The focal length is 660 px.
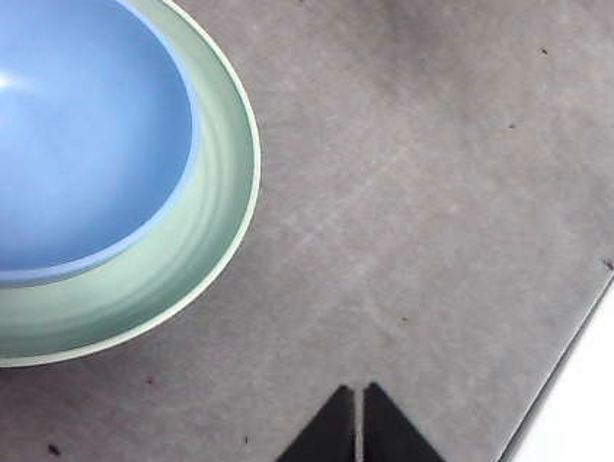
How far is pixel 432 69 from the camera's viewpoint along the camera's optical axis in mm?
415

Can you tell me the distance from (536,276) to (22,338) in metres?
0.269

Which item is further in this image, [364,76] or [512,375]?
[364,76]

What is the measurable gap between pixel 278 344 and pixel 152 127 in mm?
112

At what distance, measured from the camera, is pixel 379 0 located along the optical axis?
1.388 feet

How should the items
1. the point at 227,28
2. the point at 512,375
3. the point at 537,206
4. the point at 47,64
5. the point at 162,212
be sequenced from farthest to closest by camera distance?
the point at 537,206, the point at 227,28, the point at 512,375, the point at 47,64, the point at 162,212

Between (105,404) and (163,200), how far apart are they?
86 millimetres

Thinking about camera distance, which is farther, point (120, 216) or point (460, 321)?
point (460, 321)

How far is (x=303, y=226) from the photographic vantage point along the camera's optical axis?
33.9 centimetres

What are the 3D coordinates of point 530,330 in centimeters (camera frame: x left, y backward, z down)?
(-12.4, -35.9, 5.5)

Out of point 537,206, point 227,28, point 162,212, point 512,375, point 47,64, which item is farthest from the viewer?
point 537,206

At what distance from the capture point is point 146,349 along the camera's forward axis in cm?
29.0

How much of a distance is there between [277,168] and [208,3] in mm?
104

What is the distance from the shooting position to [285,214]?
1.111ft

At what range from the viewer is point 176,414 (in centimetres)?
28.2

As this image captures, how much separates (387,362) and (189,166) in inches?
5.30

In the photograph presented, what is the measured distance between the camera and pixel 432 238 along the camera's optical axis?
1.191 ft

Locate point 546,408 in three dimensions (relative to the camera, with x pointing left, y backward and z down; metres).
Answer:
(-0.127, -0.341, 0.094)

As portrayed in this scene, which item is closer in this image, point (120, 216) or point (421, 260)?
point (120, 216)

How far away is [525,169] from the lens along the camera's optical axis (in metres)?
0.408

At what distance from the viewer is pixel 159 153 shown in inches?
11.37

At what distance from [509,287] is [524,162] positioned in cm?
9.1

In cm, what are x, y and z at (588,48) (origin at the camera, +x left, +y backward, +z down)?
(-20.9, -48.0, -13.5)
